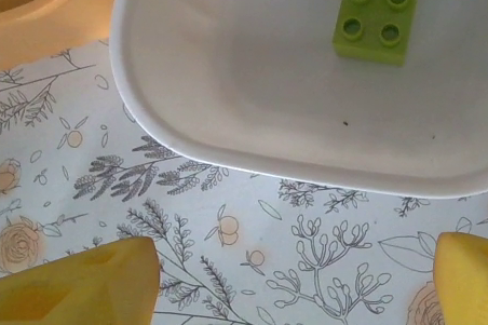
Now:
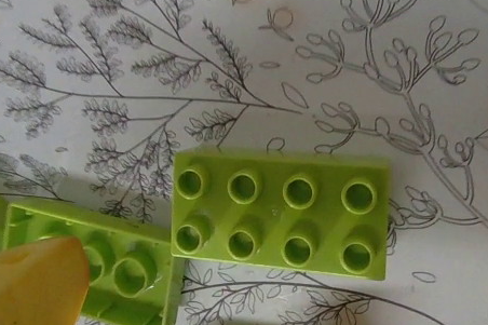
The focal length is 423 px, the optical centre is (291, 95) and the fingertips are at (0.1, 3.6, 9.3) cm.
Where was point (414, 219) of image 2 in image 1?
out of view
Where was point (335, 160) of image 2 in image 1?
out of view
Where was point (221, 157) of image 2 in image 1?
out of view
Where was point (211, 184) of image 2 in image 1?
out of view
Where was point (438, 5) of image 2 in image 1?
[363, 255]
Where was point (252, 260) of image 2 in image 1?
out of view
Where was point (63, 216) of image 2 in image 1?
out of view
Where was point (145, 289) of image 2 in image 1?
out of view
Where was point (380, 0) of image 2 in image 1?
[323, 249]
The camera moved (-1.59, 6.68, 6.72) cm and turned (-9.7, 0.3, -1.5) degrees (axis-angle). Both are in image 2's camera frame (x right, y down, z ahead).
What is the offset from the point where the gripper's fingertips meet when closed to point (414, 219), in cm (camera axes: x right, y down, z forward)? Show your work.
Match in image 1: out of view, so can't triangulate
Depth ≈ 13.0 cm
Right of the camera = (x - centre x) × depth / focal length = (414 - 291) × 13.0 / 423 = 3.8 cm
Down from the camera = (y - centre y) × depth / focal length = (219 - 95) × 13.0 / 423 = 3.8 cm
Offset = (right, down, depth) - fingertips = (3.8, 3.8, 13.0) - (0.1, 3.6, 9.3) = (3.7, 0.2, 3.7) cm
Is that point where the fingertips would close? no
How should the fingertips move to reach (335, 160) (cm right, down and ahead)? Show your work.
Match in image 1: out of view, so can't triangulate
Depth ≈ 12.4 cm
Right of the camera = (x - centre x) × depth / focal length = (335 - 291) × 12.4 / 423 = 1.3 cm
Down from the camera = (y - centre y) × depth / focal length = (160 - 95) × 12.4 / 423 = 1.9 cm
Offset = (right, down, depth) - fingertips = (1.3, 1.9, 12.4) - (0.1, 3.6, 9.3) = (1.2, -1.7, 3.1) cm
Is that point where the fingertips would close? no
